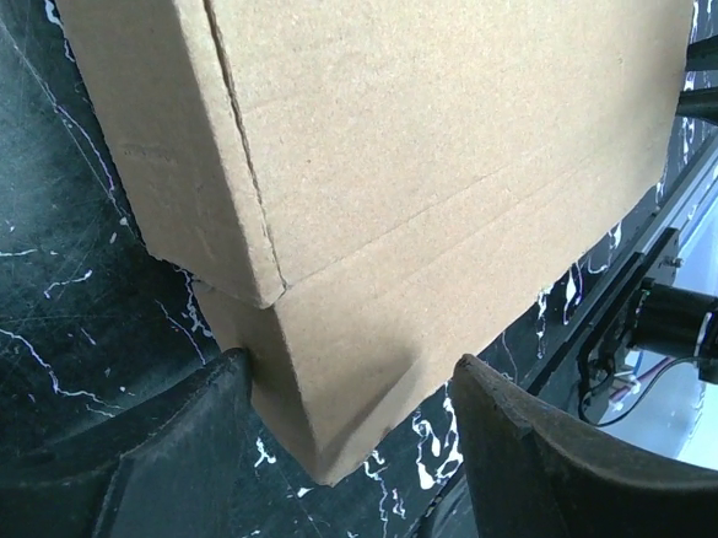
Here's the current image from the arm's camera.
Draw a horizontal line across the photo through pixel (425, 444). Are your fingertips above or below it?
Above
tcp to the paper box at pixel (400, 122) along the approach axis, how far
31 mm
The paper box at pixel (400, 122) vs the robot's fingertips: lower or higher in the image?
Higher
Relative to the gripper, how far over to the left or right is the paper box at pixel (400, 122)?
Right by 12 mm
